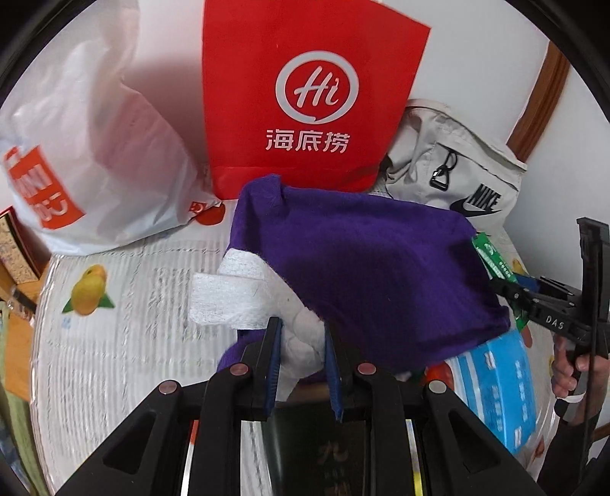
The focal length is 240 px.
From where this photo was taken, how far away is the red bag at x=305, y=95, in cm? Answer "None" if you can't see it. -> As far as I can tell, the red bag at x=305, y=95 is 19.1 cm from the camera.
